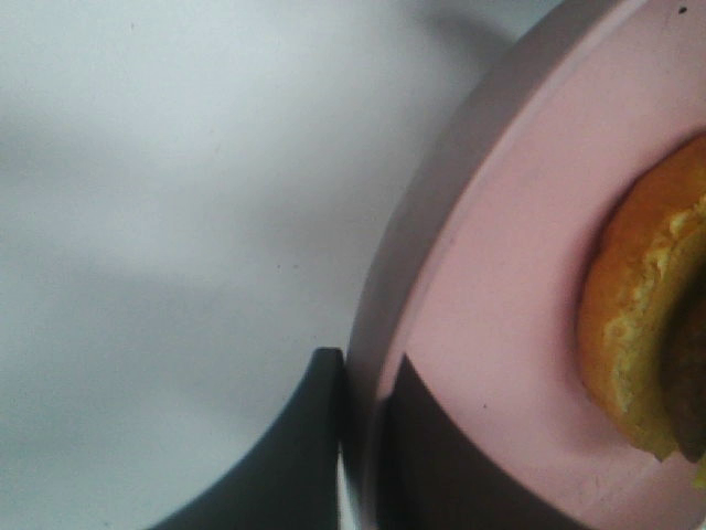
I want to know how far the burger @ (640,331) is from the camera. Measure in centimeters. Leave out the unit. 13.2
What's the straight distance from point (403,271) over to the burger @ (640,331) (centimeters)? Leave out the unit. 7.6
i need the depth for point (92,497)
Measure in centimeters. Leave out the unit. 20.7
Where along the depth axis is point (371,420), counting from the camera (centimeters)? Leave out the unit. 9.7
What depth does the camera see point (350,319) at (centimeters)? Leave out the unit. 24.4
